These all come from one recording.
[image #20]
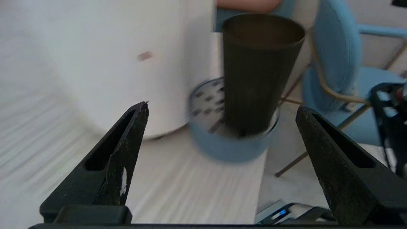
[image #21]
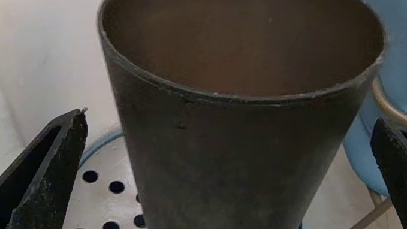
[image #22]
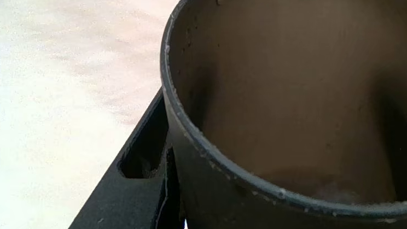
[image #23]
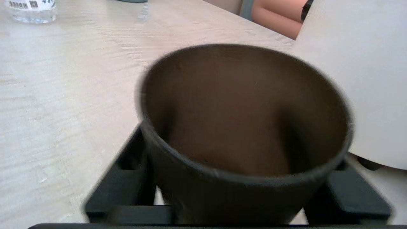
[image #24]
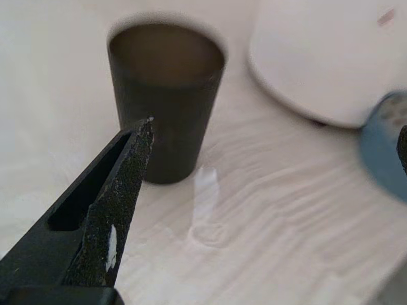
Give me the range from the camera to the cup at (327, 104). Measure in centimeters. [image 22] It's roughly 12.6 centimetres from the lens.
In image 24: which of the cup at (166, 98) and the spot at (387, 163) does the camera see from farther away The spot at (387, 163) is the farther one.
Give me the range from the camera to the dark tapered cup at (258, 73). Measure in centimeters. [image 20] 19.2 centimetres from the camera.
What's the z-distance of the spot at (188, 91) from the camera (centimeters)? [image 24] Roughly 21.5 centimetres.
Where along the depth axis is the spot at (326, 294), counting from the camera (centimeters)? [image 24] Close to 24.8 centimetres.
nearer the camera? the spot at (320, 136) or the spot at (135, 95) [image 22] the spot at (320, 136)
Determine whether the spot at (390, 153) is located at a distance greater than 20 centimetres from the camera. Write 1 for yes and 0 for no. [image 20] 1
